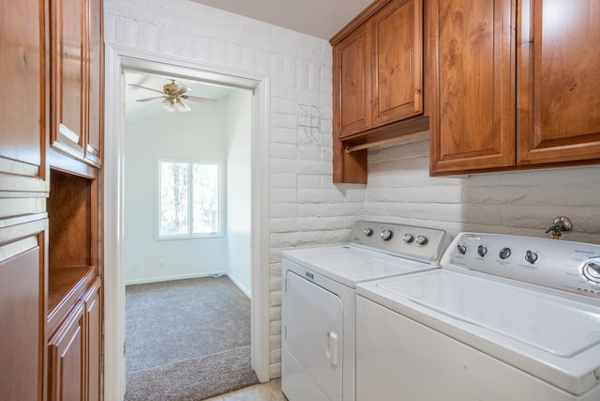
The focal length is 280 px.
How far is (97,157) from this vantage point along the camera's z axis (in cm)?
142

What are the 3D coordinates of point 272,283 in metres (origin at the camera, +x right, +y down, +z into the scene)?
(-0.19, 0.58, 1.98)

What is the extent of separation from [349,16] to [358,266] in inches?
62.9

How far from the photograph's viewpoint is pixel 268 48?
1.96 meters

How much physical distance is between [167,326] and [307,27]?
2.98m

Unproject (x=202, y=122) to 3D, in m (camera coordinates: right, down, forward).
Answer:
(-1.64, -1.32, 4.78)

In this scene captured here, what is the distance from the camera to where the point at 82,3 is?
3.58ft

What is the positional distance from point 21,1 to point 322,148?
5.65 ft

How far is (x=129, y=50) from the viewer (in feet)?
5.20

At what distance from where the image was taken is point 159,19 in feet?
5.46

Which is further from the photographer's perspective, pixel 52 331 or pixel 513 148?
pixel 513 148

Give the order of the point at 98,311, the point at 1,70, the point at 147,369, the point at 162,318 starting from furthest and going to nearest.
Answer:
the point at 162,318, the point at 147,369, the point at 98,311, the point at 1,70

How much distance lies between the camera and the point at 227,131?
4.88m

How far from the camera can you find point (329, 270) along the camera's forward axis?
1343 millimetres

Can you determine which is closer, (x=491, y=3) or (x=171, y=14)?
(x=491, y=3)

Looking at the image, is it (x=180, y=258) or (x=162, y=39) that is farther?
(x=180, y=258)

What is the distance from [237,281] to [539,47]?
4123 mm

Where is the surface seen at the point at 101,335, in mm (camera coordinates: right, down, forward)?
(-1072, 730, 1527)

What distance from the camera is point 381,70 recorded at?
170 cm

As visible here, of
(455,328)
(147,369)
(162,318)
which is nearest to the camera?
(455,328)

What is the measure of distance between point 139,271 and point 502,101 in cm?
487

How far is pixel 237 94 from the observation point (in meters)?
4.25

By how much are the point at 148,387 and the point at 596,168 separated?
2673mm
